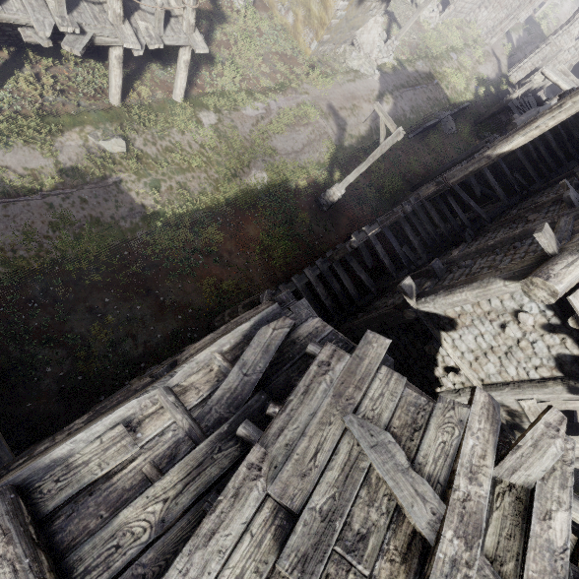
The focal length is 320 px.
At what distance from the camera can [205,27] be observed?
617 inches

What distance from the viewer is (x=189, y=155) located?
1232 cm

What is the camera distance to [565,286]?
17.2 ft

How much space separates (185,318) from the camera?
10.2 metres

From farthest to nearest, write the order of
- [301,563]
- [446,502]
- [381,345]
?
[381,345], [446,502], [301,563]

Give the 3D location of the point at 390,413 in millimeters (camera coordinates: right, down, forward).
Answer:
(1241, 1527, 3910)

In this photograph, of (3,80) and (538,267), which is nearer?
(538,267)

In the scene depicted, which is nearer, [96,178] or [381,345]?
[381,345]

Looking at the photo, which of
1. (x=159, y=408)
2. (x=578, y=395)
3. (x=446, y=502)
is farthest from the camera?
(x=578, y=395)

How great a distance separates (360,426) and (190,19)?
1327 centimetres

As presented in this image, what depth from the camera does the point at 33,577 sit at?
2.72m

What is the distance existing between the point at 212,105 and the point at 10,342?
457 inches

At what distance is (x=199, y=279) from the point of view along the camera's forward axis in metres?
11.0

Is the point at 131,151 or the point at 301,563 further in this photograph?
the point at 131,151

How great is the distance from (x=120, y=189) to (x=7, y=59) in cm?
554

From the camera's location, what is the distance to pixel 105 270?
9.53m

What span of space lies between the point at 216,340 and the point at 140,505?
7.59ft

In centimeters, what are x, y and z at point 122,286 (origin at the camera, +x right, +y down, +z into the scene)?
(-516, -11, 962)

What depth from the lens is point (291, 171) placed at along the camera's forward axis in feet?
48.7

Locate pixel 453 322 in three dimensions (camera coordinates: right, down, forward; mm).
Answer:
(3870, 781, 7526)

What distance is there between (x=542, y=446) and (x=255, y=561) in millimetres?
3363

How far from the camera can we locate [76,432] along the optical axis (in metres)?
3.86

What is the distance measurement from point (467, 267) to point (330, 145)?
11.3 m
